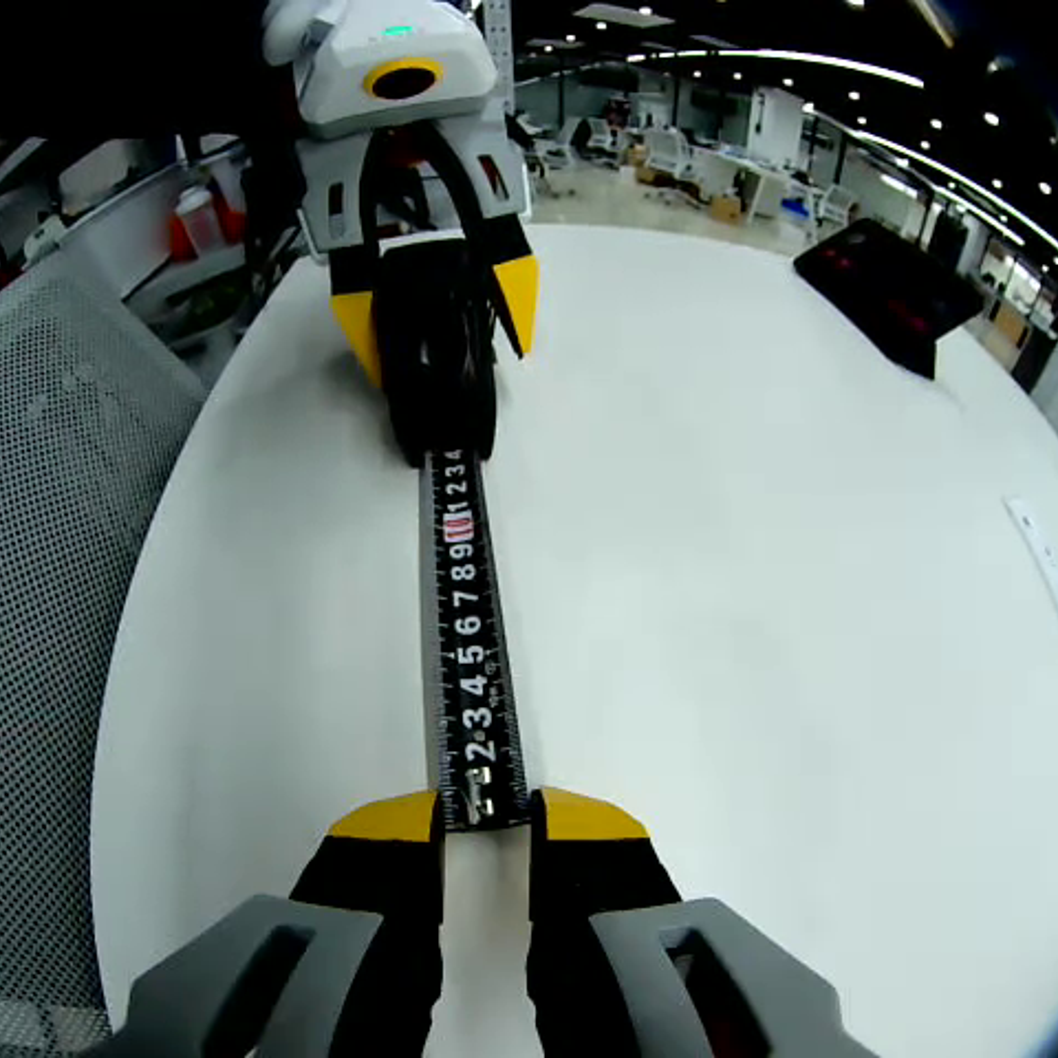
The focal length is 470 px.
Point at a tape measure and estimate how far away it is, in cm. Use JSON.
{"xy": [474, 706], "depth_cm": 13.1}
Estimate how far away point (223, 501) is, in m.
0.19
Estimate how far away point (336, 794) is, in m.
0.12
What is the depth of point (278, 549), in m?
0.17
